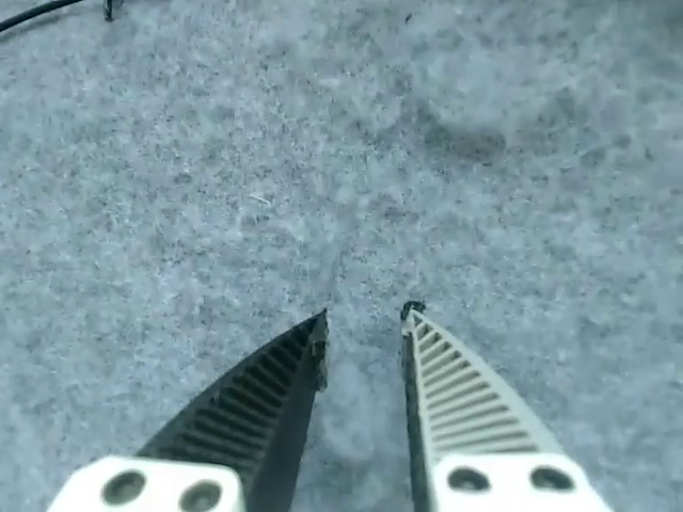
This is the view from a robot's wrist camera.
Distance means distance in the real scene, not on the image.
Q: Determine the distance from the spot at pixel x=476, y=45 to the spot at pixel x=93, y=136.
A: Around 119 millimetres
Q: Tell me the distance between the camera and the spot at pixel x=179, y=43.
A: Around 148 millimetres
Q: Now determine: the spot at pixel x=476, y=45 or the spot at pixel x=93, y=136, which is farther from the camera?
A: The spot at pixel x=93, y=136
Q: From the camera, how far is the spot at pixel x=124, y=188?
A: Around 151 millimetres
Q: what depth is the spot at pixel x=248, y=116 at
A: Around 142 millimetres
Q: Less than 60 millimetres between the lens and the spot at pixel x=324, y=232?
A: No
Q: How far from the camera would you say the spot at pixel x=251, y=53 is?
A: Around 142 millimetres
